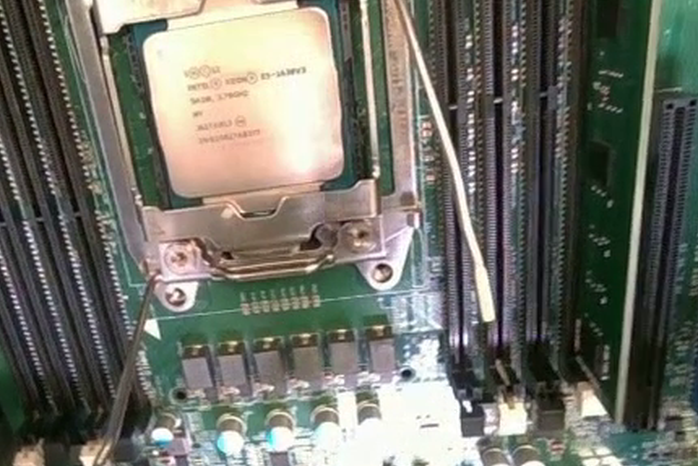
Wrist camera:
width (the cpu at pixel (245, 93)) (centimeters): 4.4
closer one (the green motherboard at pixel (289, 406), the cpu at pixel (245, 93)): cpu
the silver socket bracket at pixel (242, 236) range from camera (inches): 6.4
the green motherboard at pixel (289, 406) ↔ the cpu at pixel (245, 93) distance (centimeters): 9.1
